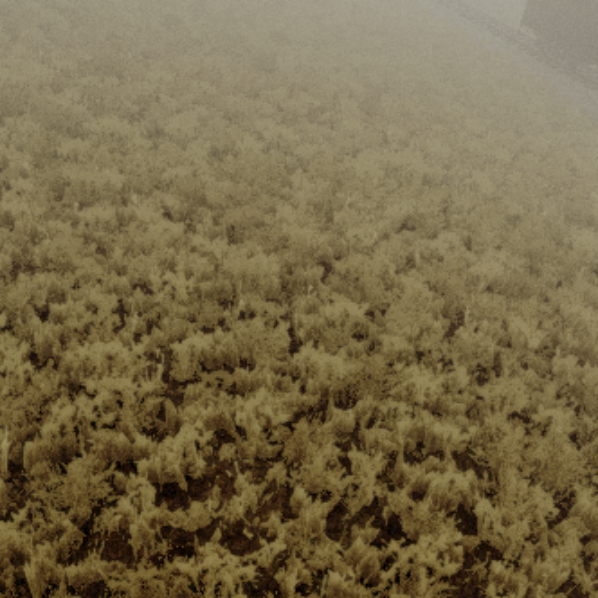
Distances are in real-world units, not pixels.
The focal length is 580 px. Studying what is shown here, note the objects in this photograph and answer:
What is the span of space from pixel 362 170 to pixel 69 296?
596 centimetres

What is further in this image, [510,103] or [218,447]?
[510,103]

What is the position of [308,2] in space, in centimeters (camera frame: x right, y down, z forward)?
(63, -1460, 2812)

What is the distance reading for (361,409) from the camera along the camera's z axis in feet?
21.1

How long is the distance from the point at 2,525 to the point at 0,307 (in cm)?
304

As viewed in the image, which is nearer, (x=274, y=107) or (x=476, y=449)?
(x=476, y=449)

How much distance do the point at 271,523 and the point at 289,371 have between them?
78.7 inches

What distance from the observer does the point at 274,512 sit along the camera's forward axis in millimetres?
5452

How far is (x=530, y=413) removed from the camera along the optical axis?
6622mm

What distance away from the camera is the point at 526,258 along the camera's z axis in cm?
960

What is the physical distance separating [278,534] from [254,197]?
5986 mm

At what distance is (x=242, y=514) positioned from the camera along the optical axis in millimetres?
5420

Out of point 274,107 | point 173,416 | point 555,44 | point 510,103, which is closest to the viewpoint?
point 173,416

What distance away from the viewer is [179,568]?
452 centimetres

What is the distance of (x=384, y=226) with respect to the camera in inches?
383

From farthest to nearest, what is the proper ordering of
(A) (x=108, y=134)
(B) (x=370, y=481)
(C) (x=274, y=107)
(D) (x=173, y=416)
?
(C) (x=274, y=107)
(A) (x=108, y=134)
(D) (x=173, y=416)
(B) (x=370, y=481)

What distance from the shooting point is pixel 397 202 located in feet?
34.2

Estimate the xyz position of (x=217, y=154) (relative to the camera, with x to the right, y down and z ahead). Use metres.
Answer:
(-1.58, -2.97, 12.01)

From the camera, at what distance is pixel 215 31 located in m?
20.5

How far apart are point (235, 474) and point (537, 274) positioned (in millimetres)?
6347

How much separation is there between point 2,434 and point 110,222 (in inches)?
160

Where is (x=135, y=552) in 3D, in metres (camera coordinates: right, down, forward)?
(-1.30, 2.08, 5.09)

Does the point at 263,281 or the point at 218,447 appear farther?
the point at 263,281
